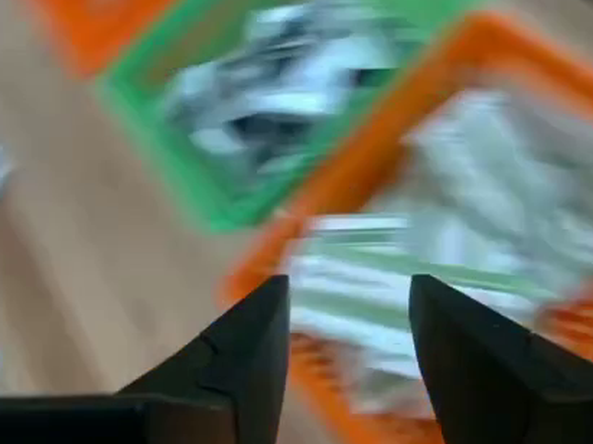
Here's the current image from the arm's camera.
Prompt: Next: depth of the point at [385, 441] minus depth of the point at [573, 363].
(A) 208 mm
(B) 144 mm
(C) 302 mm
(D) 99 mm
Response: (D)

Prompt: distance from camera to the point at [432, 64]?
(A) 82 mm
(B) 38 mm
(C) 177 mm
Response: (C)

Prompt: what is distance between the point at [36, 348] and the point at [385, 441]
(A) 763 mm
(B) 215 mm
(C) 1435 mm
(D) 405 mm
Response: (B)

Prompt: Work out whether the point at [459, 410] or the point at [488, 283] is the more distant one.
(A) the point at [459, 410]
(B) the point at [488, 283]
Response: (B)

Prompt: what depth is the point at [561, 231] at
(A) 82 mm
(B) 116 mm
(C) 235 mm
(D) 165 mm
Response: (D)

